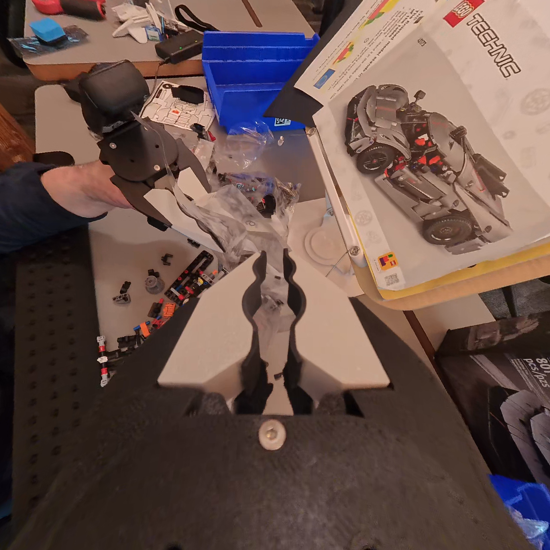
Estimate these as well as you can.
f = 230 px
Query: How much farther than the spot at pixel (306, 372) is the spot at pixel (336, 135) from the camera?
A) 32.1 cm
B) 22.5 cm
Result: B)
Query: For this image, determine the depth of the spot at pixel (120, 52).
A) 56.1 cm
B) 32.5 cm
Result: A)
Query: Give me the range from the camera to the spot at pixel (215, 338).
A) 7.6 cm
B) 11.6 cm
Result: A)
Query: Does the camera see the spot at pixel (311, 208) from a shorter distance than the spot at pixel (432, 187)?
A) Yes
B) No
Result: B)
